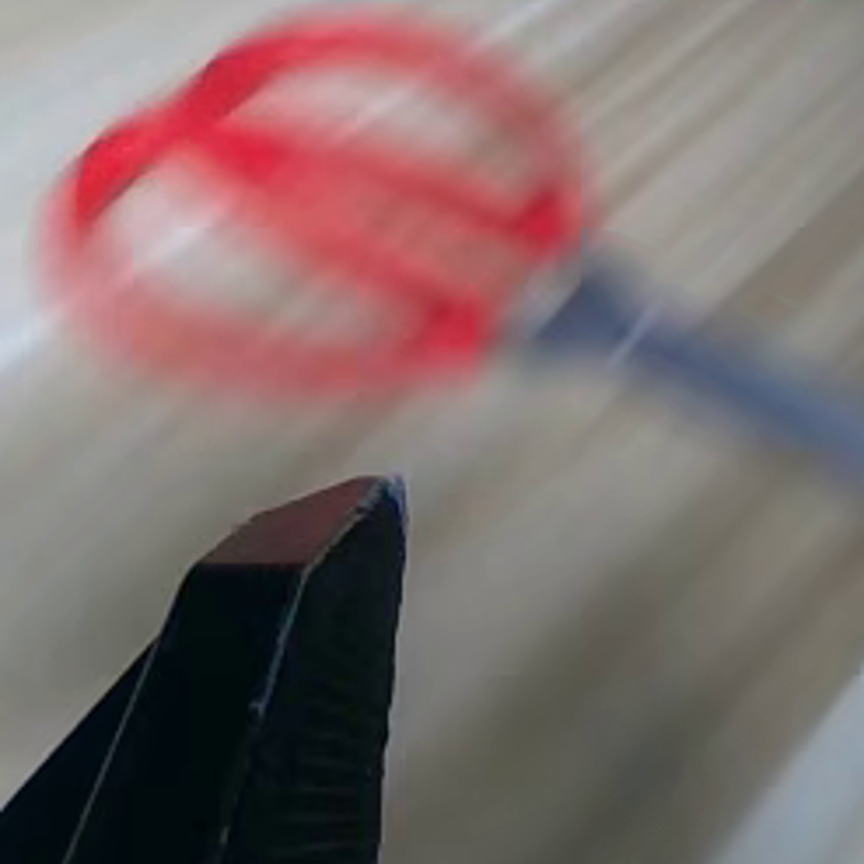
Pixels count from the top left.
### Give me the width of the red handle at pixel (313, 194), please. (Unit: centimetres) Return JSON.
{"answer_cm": 9.7}

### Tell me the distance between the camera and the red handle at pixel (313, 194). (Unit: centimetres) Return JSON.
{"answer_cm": 25.3}

